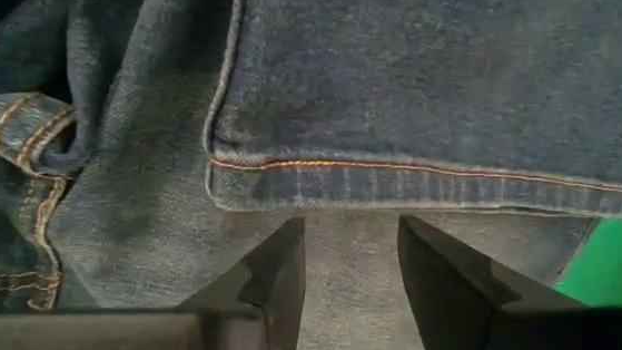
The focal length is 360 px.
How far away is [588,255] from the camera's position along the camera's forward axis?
0.206m

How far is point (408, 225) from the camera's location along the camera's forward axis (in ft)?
0.312

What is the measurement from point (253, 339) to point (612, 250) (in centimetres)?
24.4

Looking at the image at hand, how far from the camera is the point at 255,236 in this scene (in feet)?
0.382

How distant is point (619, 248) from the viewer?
8.19 inches

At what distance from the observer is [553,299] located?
5.9 centimetres

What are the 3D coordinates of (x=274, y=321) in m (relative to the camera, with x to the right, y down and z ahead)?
(-0.006, 0.026, 0.063)

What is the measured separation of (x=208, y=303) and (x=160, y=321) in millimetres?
25

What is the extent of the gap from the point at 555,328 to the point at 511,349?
11mm

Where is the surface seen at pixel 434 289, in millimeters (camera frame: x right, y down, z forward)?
(27, 25, 79)

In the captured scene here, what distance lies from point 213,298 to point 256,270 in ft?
0.040

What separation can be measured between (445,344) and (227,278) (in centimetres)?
4.7

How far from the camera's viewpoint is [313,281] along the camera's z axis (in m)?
0.130

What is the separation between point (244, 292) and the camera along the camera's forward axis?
6.2 cm

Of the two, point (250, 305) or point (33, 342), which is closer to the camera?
point (33, 342)

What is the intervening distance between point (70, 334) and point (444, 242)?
0.073m

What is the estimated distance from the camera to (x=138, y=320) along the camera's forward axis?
1.34 inches

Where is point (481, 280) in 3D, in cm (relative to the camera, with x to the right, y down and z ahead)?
(3.1, 1.9, 6.5)

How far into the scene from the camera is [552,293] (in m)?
0.060
